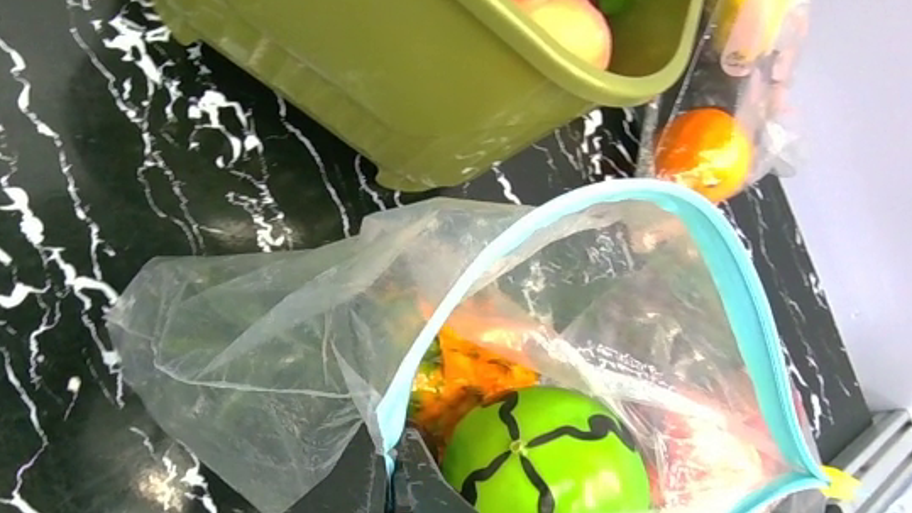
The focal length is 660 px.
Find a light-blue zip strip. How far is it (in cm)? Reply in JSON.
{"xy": [716, 241], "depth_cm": 18.6}
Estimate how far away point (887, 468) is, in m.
0.68
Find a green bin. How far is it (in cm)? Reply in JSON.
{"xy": [390, 41], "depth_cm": 29.6}
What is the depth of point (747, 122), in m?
0.51
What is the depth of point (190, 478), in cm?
32.4
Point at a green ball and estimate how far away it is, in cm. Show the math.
Position in the image: (537, 452)
Endpoints: (445, 452), (638, 452)
Size in the image = 638 − 445 = 193 px
Physical size ≈ 7.1 cm
Depth = focal length × physical size ÷ size in the image = 660 × 7.1 ÷ 193 = 24.3 cm
